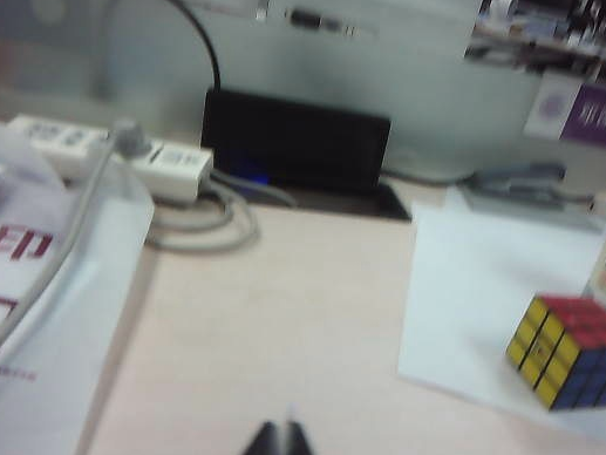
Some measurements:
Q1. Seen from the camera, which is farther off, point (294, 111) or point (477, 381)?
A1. point (294, 111)

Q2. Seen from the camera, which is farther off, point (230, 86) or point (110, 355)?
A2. point (230, 86)

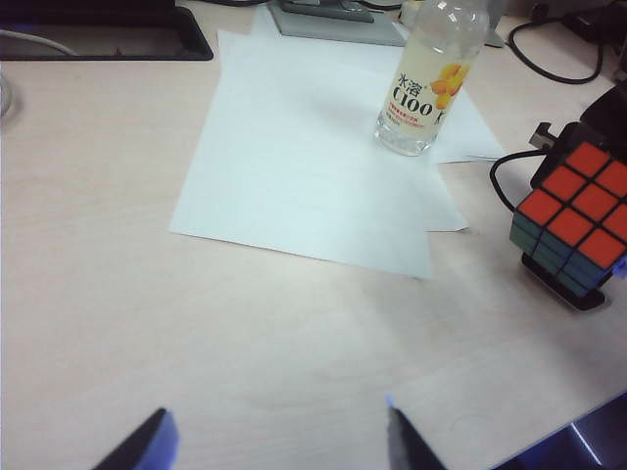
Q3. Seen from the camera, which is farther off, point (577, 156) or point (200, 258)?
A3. point (200, 258)

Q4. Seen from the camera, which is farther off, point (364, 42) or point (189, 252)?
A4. point (364, 42)

